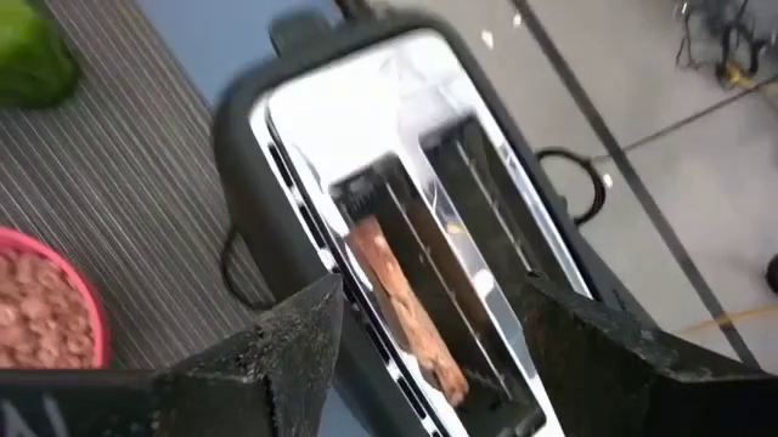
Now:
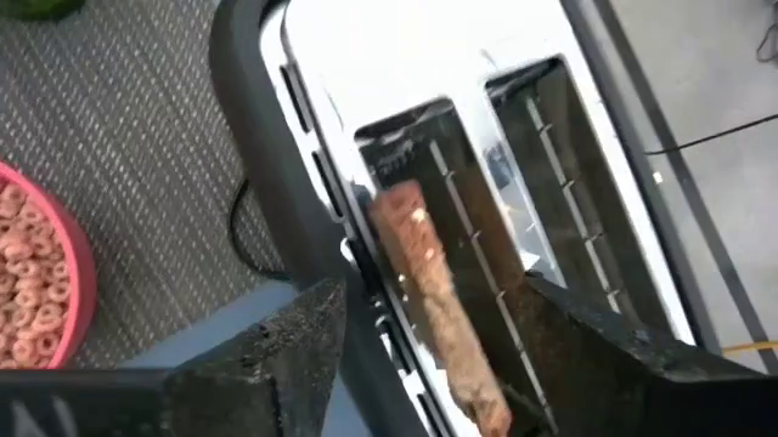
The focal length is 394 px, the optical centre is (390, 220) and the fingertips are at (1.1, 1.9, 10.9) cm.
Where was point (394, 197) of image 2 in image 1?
[360, 228]
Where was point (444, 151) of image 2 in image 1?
[395, 190]
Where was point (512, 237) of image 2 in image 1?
[454, 251]
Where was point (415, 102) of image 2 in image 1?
[370, 158]
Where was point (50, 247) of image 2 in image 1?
[66, 303]
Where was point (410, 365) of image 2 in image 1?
[389, 356]
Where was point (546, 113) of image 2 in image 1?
[471, 153]
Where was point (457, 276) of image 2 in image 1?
[412, 282]
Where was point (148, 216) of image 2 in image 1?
[148, 268]
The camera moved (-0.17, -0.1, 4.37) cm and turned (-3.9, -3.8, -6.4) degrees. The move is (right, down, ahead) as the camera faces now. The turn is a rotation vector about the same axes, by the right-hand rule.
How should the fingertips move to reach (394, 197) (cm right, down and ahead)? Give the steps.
Same point in image 1: (360, 228)
Lens distortion: small
With the camera's turn undone = (360, 228) rotated by (3.9, 3.8, 6.4) degrees = (387, 199)
Shift in x = 387 − 394 = -7 px, too small to triangulate
Depth by eye ≈ 11.8 cm
Right of the camera = (x − centre x) × depth / focal length = (394 − 390) × 11.8 / 394 = 0.1 cm
Down from the camera = (y − centre y) × depth / focal length = (197 − 220) × 11.8 / 394 = -0.7 cm
Offset = (right, down, depth) − fingertips = (0.1, -0.7, 11.8) − (1.1, 1.9, 10.9) = (-1.0, -2.6, 0.9) cm
Is that point where the fingertips would close? no
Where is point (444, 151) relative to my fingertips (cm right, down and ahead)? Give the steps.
Same point in image 1: (395, 190)
Lens distortion: small
With the camera's turn undone = (395, 190) rotated by (3.9, 3.8, 6.4) degrees = (426, 165)
Shift in x = 426 − 444 = -18 px
Pixels from centre = 426 − 390 = 36 px
Depth = (focal length × move right − pixels from centre × move ahead) / shift = (394 × (-0.17) − 36 × 4.37) / (-18) = (-66.98 − 157.32) / (-18) = -224.3 / (-18) = 12.5 cm
Right of the camera = (x − centre x) × depth / focal length = (444 − 390) × 12.5 / 394 = 1.7 cm
Down from the camera = (y − centre y) × depth / focal length = (151 − 220) × 12.5 / 394 = -2.2 cm
Offset = (right, down, depth) − fingertips = (1.7, -2.2, 12.5) − (1.1, 1.9, 10.9) = (0.6, -4.1, 1.6) cm
Is that point where the fingertips would close? no
